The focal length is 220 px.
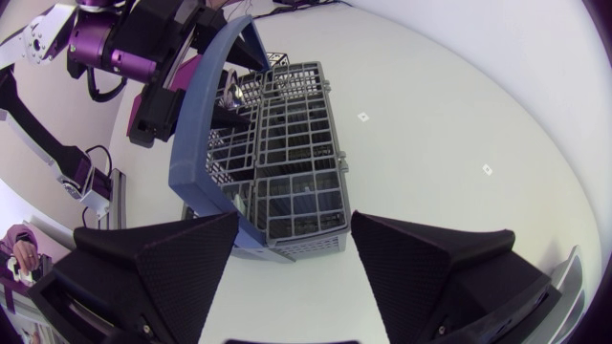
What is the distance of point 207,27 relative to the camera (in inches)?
6.59

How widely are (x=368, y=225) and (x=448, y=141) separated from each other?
11.61 inches

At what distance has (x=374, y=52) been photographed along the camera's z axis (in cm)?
45.1

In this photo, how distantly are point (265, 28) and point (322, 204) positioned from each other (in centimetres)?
72.1

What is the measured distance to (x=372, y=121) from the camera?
0.340 metres

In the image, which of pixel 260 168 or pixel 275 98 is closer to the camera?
pixel 260 168

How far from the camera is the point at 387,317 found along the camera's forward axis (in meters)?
0.068

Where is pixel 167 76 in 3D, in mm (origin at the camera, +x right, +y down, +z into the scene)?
(-107, -70, 148)

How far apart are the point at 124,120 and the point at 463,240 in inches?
33.01

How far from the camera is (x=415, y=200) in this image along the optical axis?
0.257m

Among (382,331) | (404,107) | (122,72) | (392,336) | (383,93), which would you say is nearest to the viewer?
(392,336)

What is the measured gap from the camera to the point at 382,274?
0.251ft

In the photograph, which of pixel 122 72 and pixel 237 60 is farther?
pixel 237 60

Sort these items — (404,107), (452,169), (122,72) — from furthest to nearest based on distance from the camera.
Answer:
(404,107) → (452,169) → (122,72)

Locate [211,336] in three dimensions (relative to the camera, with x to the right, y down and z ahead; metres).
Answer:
(-0.115, 0.238, 0.205)

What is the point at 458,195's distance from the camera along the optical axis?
0.242 m

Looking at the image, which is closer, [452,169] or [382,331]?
[382,331]

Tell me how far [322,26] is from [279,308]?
70.4cm

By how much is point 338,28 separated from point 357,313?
67.8 cm

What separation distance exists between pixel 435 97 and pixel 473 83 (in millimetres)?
141

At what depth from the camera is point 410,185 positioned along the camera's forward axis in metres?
0.269

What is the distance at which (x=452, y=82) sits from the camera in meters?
0.355

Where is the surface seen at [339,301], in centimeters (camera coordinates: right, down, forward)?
(5.0, 16.4, 21.2)
